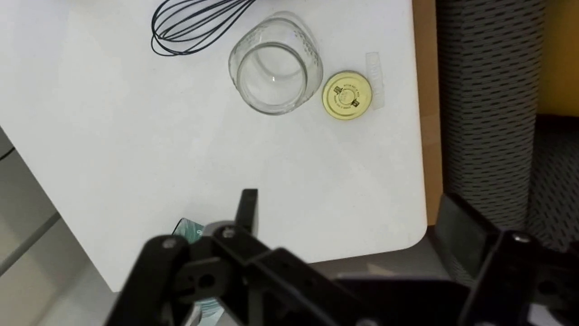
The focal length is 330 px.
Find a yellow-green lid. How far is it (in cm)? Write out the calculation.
Position in the image: (347, 95)
Edges: (322, 95), (372, 95)
Span in the image = 372 − 322 = 50 px
True span ≈ 6.6 cm
Depth = focal length × true span ÷ span in the image = 330 × 6.6 ÷ 50 = 43.6 cm
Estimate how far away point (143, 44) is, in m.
0.439
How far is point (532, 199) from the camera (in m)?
0.575
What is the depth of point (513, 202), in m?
0.569
